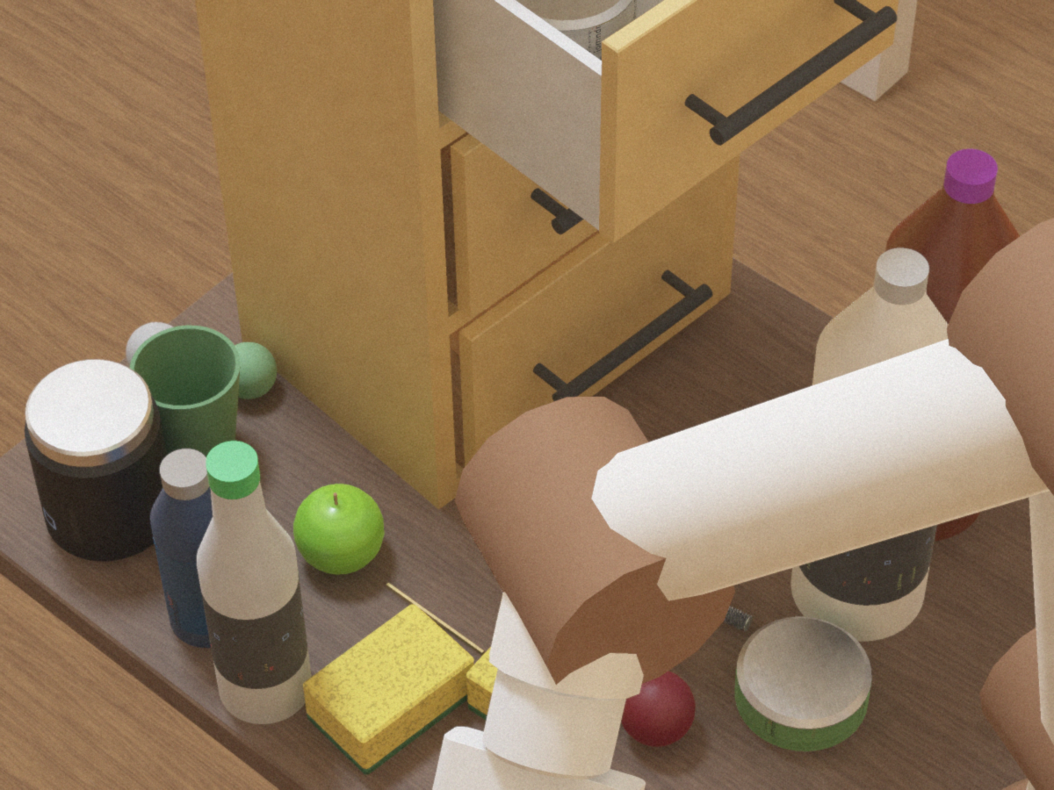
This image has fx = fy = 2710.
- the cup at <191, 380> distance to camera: 6.1 feet
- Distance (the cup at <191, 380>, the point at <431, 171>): 1.1 feet
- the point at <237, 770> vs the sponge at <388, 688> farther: the point at <237, 770>
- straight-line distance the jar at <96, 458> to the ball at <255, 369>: 0.6 feet
